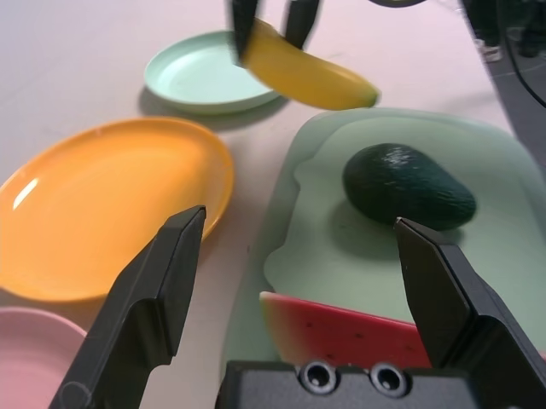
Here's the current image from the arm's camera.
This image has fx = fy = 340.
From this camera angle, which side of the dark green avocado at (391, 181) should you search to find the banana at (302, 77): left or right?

Left

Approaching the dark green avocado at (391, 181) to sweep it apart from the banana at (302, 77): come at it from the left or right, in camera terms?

Left

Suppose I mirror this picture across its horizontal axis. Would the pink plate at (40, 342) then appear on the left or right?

Left

